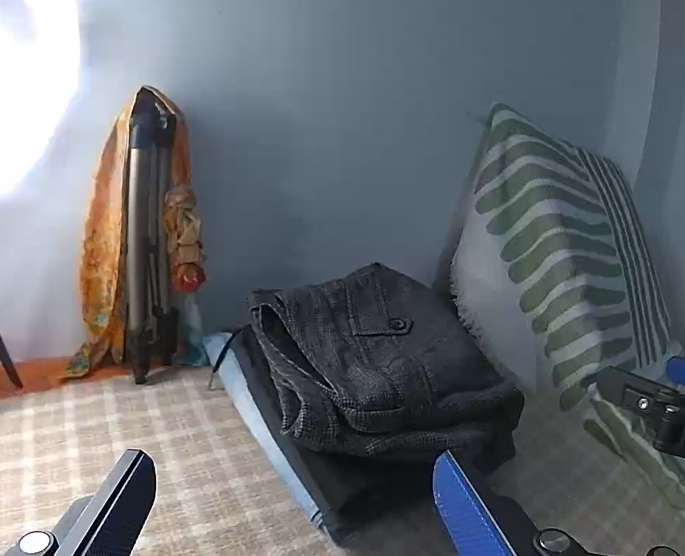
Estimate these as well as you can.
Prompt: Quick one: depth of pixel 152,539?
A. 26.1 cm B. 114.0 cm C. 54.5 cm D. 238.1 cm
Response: A

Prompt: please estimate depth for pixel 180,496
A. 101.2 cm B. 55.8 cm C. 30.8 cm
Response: C

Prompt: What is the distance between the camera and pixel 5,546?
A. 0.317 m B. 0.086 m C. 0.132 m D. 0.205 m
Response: D

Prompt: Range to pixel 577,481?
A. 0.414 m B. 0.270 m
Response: A

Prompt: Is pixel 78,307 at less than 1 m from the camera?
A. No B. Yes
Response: B

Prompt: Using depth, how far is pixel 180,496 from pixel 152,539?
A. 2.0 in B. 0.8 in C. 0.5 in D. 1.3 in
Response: A

